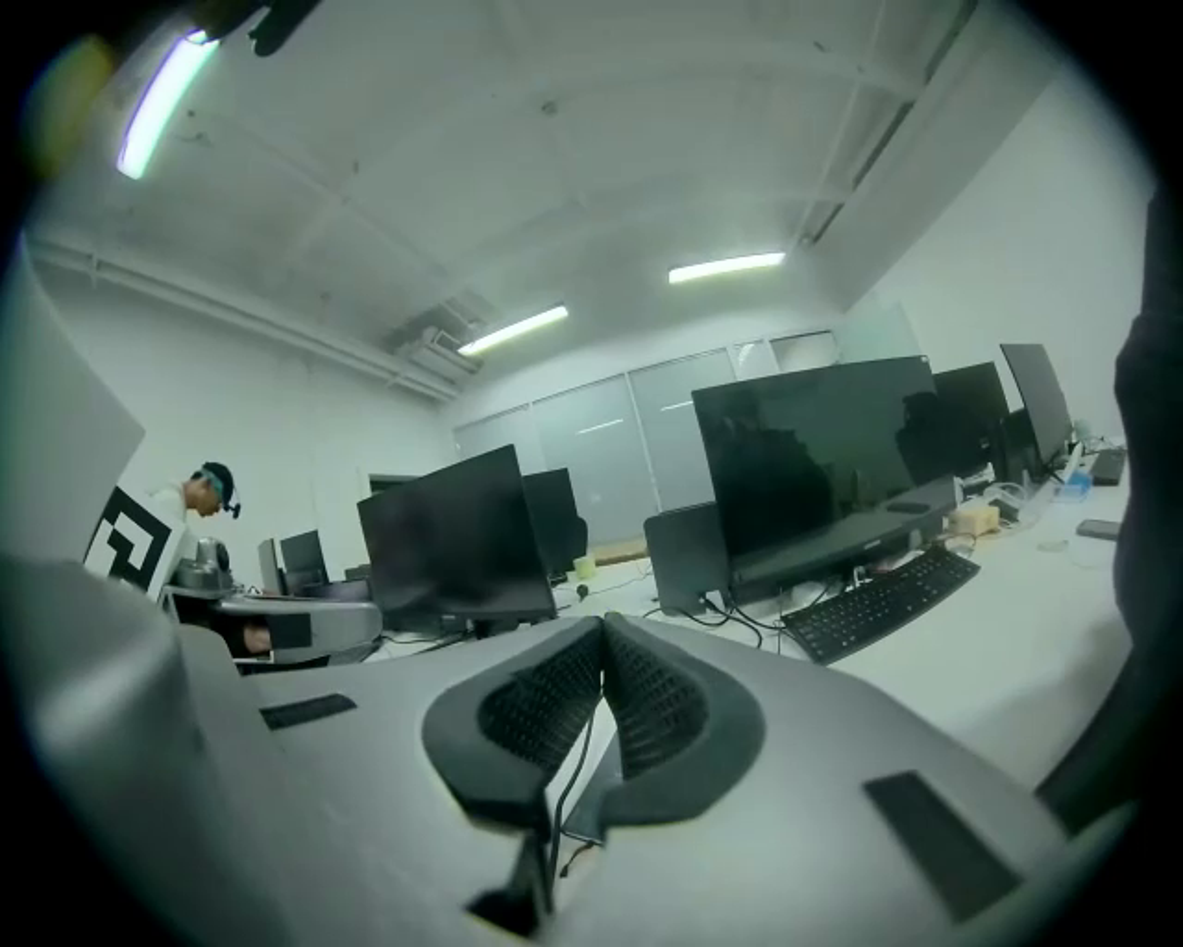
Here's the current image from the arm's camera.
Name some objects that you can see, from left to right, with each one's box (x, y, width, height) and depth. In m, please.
1. black computer monitor: [359, 446, 197, 177]; 0.614 m
2. black computer monitor: [523, 468, 65, 109]; 1.132 m

